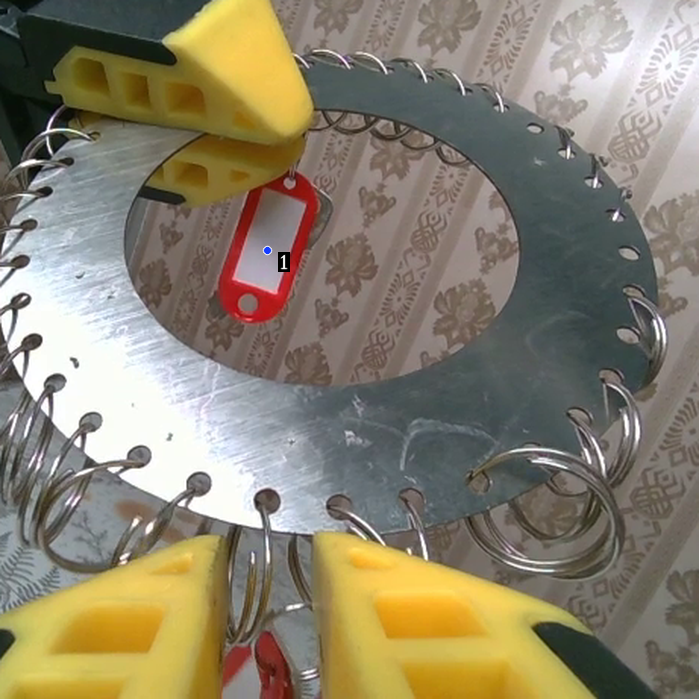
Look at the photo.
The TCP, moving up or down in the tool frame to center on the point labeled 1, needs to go 0.020 m up.
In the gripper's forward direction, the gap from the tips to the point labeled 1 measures 0.100 m.
